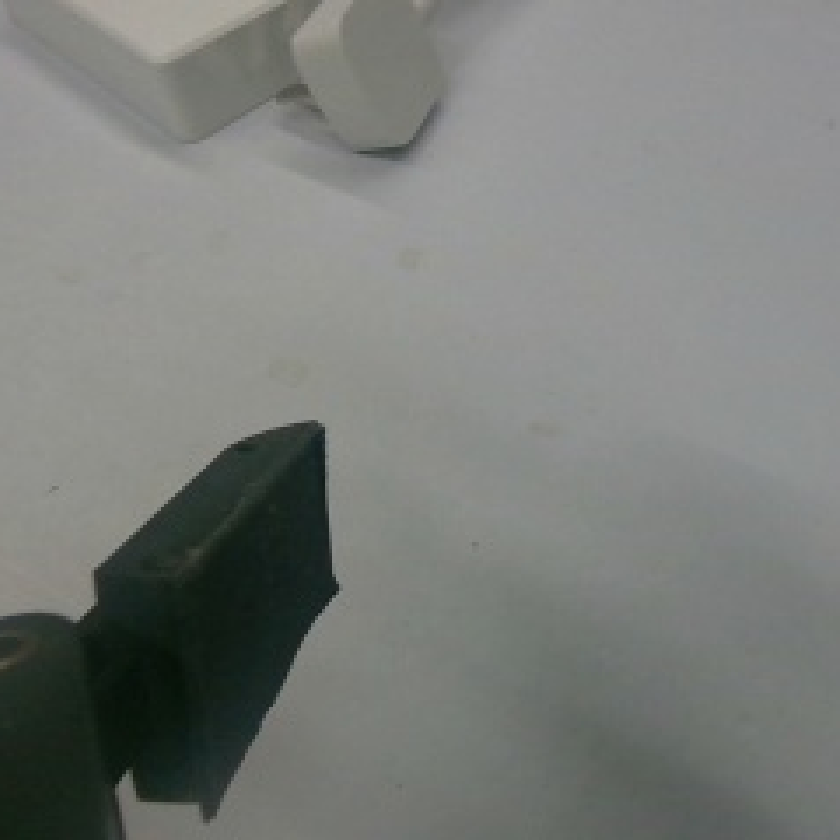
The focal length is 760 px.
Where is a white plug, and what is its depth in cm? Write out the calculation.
Position in the image: (194, 61)
Edges: (92, 75), (442, 75)
Size in the image = 442 - 92 = 350 px
True size ≈ 9.7 cm
Distance from the camera = focal length × true size / size in the image = 760 × 9.7 / 350 = 21.1 cm
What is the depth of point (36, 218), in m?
0.19
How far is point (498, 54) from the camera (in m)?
0.23
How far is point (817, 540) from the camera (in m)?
0.16
